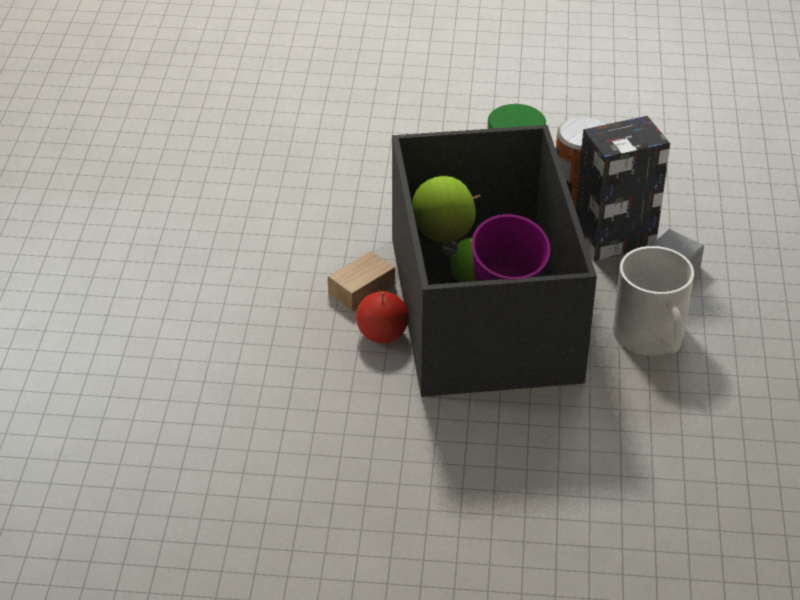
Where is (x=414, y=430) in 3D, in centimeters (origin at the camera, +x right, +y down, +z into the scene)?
(1.7, 15.3, 189.1)

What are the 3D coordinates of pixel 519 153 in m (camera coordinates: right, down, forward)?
(0.154, -0.188, 2.078)

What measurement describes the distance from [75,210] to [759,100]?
39.89 inches

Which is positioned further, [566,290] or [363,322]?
[363,322]

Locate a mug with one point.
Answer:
(651, 311)

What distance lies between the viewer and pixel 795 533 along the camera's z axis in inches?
69.88

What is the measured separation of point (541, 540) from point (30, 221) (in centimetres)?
85.8

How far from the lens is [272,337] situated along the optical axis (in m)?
2.010

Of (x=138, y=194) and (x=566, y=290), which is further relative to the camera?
(x=138, y=194)

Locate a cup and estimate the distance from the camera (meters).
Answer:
(509,248), 1.919 meters

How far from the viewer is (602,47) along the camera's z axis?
251.2 centimetres

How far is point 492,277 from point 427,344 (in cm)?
11.2

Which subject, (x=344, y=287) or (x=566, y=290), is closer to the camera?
(x=566, y=290)

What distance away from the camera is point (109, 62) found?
8.121ft

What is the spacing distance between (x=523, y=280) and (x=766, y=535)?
38.8 cm

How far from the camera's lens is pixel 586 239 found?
2.129 meters

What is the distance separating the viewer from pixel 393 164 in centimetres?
205.4

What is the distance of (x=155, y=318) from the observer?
2.036m

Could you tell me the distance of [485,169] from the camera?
6.851 ft
